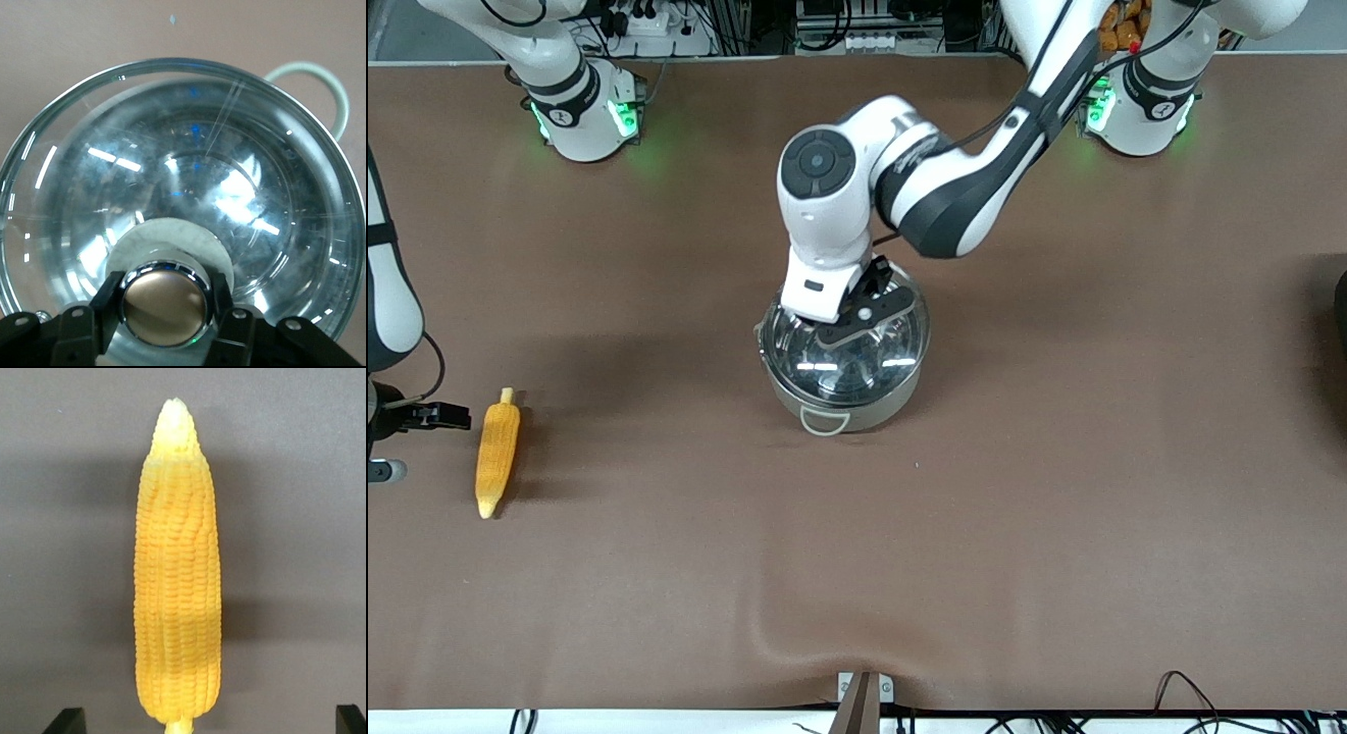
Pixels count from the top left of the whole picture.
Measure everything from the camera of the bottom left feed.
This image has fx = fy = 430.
[INFO] gripper tip distance to the yellow corn at (177, 590): 0.079 meters
